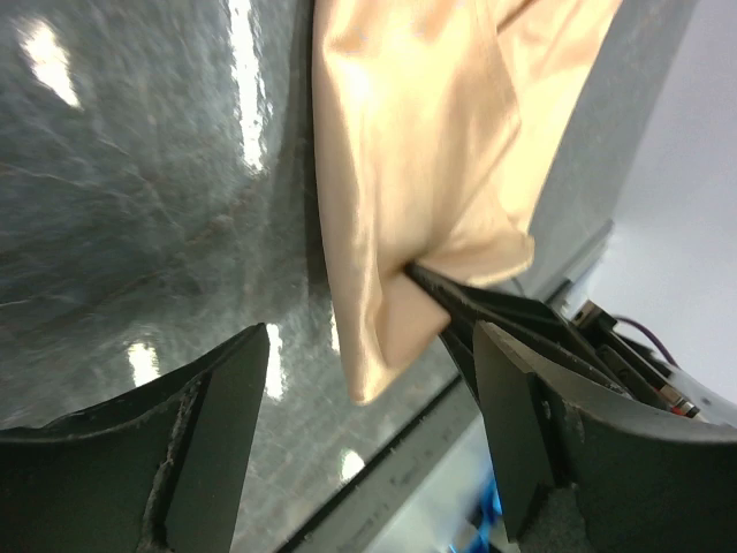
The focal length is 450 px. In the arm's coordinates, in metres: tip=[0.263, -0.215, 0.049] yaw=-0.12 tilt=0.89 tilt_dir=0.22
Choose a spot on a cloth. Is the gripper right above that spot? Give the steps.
Cloth: at (443, 98)
Going straight down, the gripper lands at: (283, 284)
Gap right in the image ~ 0.088 m
Gap up in the image ~ 0.053 m
Image right, in the arm's axes = (cos(yaw), sin(yaw)) = (cos(-0.12), sin(-0.12)) = (0.993, -0.120)
Image up, in the arm's axes = (-sin(yaw), cos(yaw)) = (0.120, 0.993)
Move = gap right * image right + gap up * image up = 0.088 * (0.993, -0.120) + 0.053 * (0.120, 0.993) = (0.094, 0.042) m
New position = tip + move = (0.263, -0.215) + (0.094, 0.042) = (0.357, -0.173) m
Length of the move = sqrt(0.094**2 + 0.042**2) = 0.103 m
Lined up (within 0.02 m)? 0.103 >= 0.02, so no
